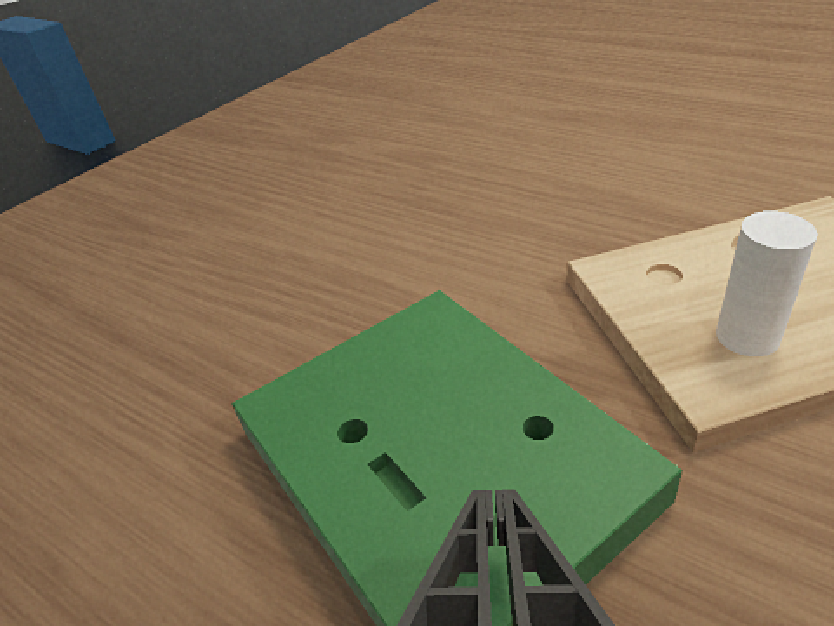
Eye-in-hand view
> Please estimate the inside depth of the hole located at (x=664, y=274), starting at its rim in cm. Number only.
0.3
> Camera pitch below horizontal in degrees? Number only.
39
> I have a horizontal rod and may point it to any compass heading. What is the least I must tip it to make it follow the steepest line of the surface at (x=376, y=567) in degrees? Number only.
0
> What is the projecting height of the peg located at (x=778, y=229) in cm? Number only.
4.7
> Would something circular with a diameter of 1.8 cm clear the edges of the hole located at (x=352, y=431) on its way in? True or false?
False
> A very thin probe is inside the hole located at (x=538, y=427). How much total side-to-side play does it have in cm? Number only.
1.0
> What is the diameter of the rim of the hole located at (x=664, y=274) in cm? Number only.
1.5
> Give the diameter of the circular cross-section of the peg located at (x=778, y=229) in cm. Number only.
2.3
